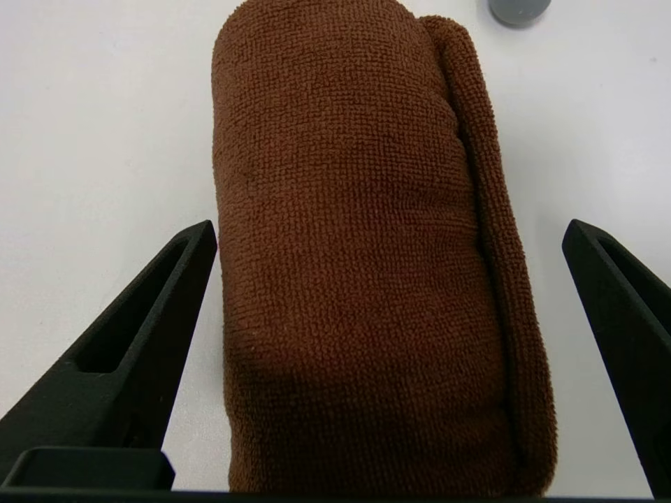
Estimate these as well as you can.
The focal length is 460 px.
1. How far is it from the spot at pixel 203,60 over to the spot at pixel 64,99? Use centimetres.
5.1 cm.
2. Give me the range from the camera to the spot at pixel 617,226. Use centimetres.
17.0 cm.
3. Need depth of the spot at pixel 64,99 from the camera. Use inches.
6.5 in.
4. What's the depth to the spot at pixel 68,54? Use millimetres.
169 mm.
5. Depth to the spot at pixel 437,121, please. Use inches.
4.3 in.
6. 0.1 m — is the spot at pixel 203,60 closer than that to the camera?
No.
